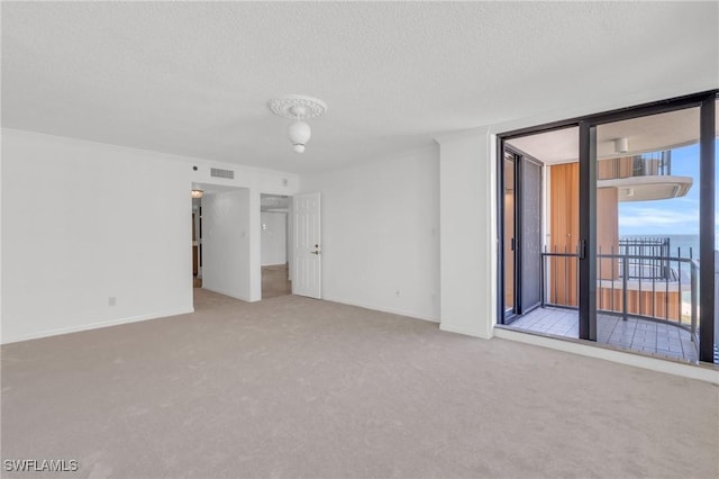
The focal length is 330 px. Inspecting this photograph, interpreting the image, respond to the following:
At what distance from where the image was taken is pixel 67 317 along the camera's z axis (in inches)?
170

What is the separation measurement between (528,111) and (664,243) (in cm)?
372

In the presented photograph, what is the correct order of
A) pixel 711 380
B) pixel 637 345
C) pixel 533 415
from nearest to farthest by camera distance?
1. pixel 533 415
2. pixel 711 380
3. pixel 637 345

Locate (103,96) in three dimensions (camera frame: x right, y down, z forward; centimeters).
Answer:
(-224, -126, 294)

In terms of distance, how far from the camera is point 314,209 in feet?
21.7

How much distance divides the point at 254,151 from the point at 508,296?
4.30 meters

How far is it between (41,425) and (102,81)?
2520 mm

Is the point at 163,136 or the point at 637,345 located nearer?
the point at 637,345

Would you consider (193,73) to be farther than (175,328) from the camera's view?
No

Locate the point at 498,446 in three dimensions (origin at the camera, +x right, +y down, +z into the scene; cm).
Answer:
(82, 122, 198)

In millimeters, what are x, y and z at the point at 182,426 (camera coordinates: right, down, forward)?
(-1162, 1228, 2199)

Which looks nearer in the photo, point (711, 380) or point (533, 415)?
point (533, 415)

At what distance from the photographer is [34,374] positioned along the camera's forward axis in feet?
9.82

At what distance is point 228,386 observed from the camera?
2783 millimetres

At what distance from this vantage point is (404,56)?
90.9 inches

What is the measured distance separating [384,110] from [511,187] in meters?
2.55

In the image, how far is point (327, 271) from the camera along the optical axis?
648 centimetres

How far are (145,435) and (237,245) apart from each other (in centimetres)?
464

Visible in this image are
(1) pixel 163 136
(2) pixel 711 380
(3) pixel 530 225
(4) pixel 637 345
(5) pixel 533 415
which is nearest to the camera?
(5) pixel 533 415

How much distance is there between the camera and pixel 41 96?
2941 mm

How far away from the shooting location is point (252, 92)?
2855 millimetres

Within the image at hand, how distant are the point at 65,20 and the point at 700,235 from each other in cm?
488

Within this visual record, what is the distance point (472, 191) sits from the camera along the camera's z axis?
4105mm
